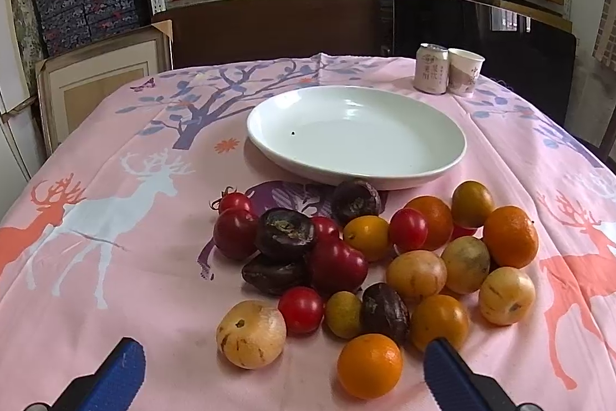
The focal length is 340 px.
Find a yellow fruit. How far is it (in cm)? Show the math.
Position in the image: (251, 334)
Opposite edges: (227, 360), (277, 309)
Span in pixels = √((277 − 227)² + (360 − 309)²) = 71 px
True span ≈ 4.2 cm
Depth = focal length × true span / span in pixels = 340 × 4.2 / 71 = 20.1 cm
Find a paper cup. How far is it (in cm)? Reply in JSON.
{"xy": [466, 71], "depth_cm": 50.6}
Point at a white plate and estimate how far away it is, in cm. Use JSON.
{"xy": [433, 159], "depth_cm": 35.7}
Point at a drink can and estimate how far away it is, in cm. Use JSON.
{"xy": [431, 67], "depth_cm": 51.8}
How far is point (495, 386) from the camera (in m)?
0.075
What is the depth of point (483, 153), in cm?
38.1
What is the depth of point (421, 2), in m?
0.970
